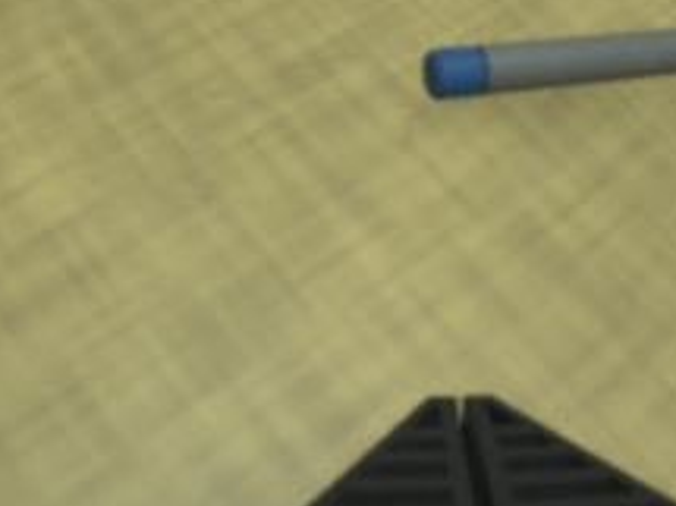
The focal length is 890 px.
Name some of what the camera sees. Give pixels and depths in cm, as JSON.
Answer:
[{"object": "pen", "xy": [602, 58], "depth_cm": 16.7}]

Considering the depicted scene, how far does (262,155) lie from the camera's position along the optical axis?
15.6 cm

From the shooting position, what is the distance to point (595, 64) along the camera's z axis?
16.7 centimetres

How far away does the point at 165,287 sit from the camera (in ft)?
0.468

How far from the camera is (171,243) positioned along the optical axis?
14.6cm

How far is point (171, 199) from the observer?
0.492ft

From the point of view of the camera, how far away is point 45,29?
0.534 ft
